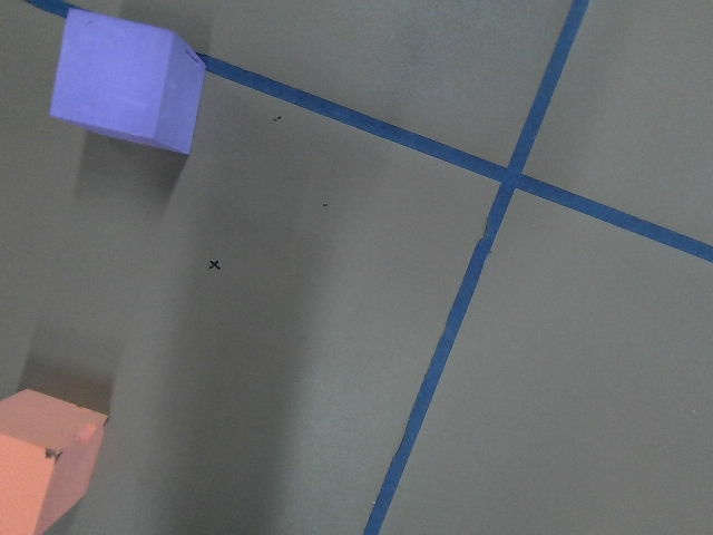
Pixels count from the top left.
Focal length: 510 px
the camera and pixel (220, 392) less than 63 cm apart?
Yes
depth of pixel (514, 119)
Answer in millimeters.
About 342 mm
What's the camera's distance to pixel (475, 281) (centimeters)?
About 34.9 cm
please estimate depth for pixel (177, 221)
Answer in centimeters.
About 34.7 cm
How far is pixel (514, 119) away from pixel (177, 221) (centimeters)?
About 23.5 cm
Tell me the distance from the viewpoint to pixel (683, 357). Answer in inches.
About 13.9 in
